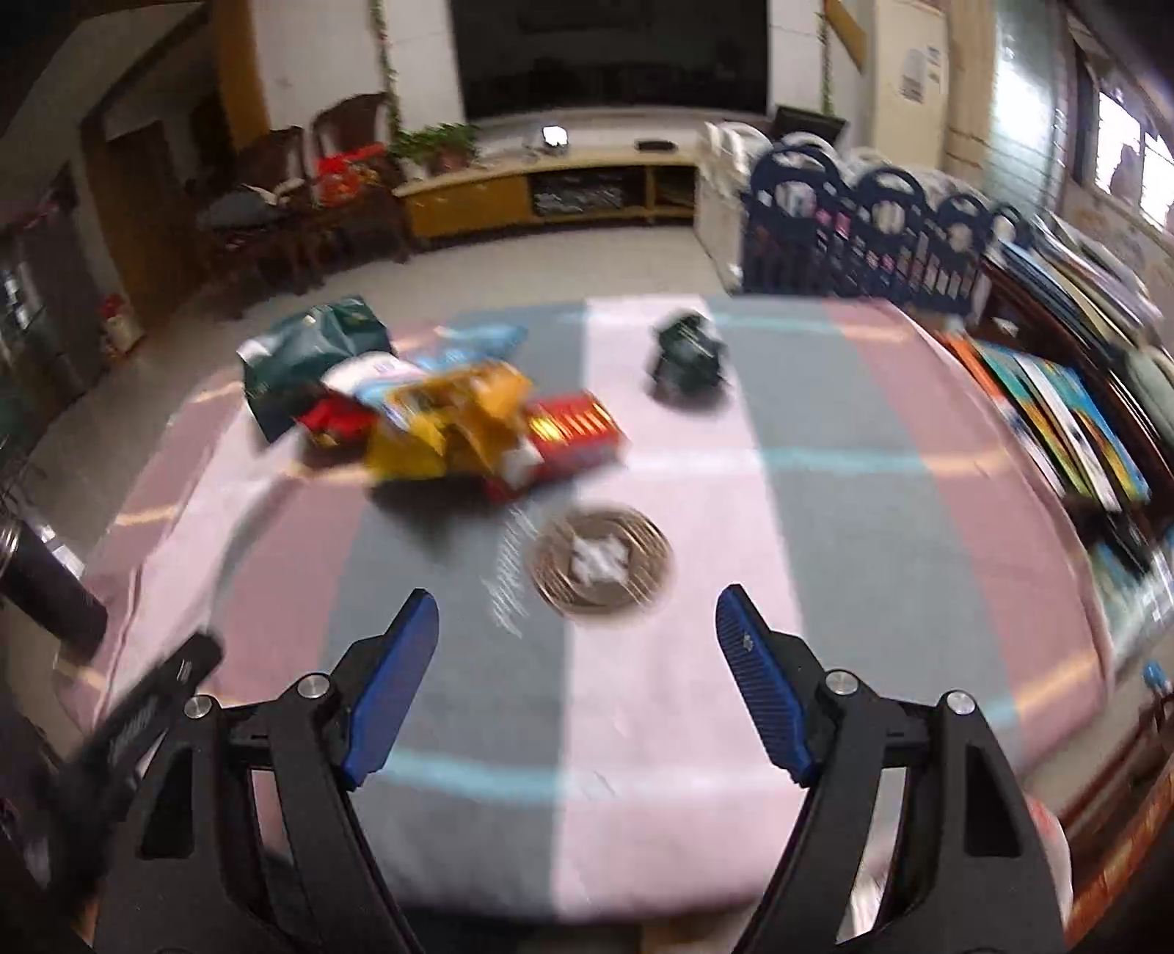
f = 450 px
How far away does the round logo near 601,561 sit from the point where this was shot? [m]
The round logo near 601,561 has a depth from the camera of 0.270 m.

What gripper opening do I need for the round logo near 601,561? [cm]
The real width of the round logo near 601,561 is roughly 8.3 cm.

